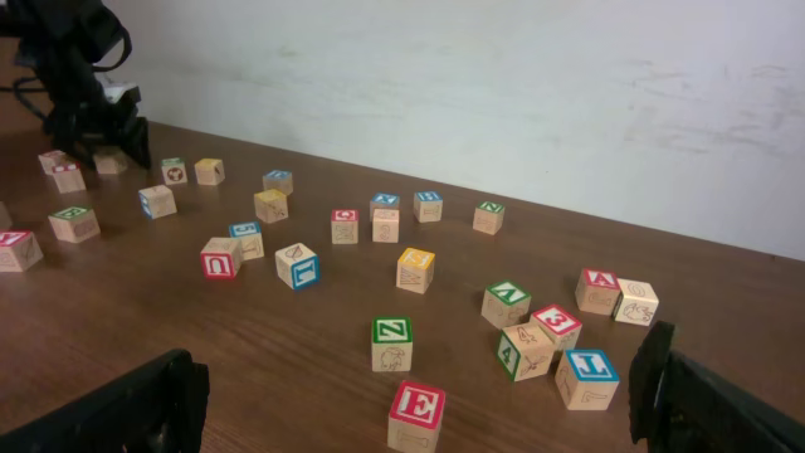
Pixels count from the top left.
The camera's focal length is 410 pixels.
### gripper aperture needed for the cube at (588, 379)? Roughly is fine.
Approx. 43 mm

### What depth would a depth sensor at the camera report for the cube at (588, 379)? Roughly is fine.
Approx. 283 mm

